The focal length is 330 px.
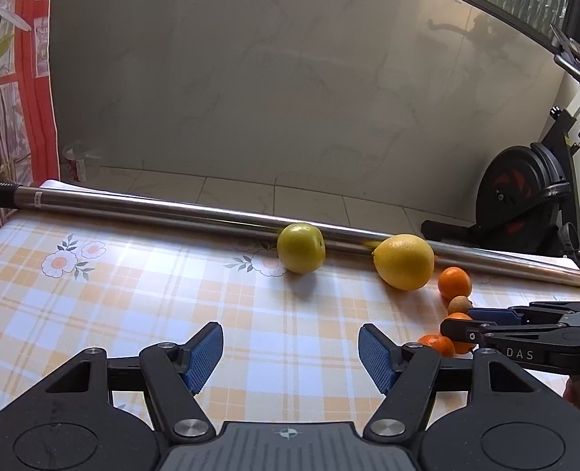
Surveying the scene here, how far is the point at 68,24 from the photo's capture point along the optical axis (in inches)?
36.19

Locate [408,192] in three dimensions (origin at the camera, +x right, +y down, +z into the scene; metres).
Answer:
(0.538, -0.201, 1.448)

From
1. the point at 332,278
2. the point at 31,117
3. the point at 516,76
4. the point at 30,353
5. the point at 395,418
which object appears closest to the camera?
the point at 395,418

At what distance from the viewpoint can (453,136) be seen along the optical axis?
1275 mm

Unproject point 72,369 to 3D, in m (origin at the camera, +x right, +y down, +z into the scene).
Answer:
(-0.061, 0.037, 0.074)

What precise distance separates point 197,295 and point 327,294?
0.118m

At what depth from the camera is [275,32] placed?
3.418 feet

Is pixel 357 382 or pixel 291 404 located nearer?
pixel 291 404

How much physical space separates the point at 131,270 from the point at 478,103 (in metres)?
1.430

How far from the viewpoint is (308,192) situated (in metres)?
1.435

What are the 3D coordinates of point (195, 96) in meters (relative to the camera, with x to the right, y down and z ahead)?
(-0.362, -0.540, 1.178)

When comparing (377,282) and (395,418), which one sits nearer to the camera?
(395,418)

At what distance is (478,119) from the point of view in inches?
47.91

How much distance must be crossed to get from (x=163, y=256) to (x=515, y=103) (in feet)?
5.044

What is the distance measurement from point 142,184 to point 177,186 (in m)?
0.154

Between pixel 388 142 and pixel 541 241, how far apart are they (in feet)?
2.384

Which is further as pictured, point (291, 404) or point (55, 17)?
point (55, 17)

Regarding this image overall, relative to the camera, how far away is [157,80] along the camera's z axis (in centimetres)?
112.7

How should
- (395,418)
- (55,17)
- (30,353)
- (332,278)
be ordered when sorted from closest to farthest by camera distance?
(395,418)
(30,353)
(332,278)
(55,17)

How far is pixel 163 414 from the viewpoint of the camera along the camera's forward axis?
0.061 m

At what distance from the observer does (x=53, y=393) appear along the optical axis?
0.059 metres

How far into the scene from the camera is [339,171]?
1.392m

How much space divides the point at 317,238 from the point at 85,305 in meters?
0.217
